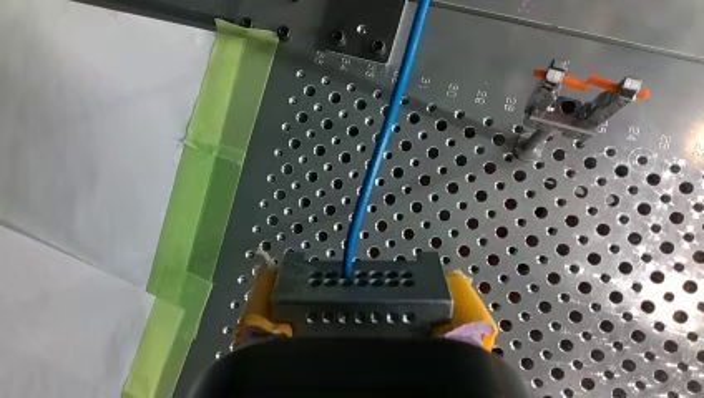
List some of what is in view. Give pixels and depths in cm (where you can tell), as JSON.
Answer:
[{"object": "blue cable", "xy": [377, 156]}, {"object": "black connector", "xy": [362, 287], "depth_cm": 11.8}]

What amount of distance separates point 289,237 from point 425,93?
143 mm

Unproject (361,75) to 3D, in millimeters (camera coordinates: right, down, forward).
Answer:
(5, -99, 361)

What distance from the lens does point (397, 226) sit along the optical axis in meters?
0.355

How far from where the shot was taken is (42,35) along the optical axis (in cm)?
41.5

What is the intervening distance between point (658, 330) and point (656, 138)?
0.408ft

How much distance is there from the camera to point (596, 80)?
0.181 metres

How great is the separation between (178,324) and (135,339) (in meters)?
0.040

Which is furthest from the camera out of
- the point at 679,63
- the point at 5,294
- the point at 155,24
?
the point at 5,294

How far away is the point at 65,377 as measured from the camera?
1.357 ft

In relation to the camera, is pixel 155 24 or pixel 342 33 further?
pixel 155 24

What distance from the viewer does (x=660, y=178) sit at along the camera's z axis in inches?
12.74

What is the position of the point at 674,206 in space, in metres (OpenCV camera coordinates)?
(0.206, -0.004, 0.322)

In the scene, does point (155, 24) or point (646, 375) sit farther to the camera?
point (155, 24)

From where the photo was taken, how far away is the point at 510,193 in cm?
34.1

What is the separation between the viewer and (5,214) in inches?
16.83

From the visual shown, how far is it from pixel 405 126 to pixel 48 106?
29.6cm

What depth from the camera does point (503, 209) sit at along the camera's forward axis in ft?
1.120
